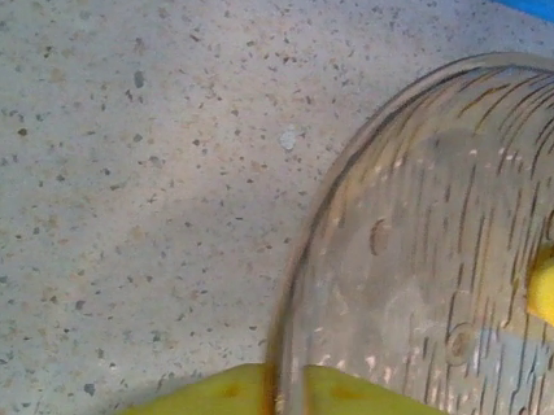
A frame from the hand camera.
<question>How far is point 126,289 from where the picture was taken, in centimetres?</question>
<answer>17.2</answer>
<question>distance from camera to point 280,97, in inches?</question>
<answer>8.0</answer>
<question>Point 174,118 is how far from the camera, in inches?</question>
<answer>7.0</answer>
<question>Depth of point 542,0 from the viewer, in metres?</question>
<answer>0.262</answer>
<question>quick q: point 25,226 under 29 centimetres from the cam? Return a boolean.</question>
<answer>True</answer>
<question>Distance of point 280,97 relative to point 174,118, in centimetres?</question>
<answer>4.6</answer>
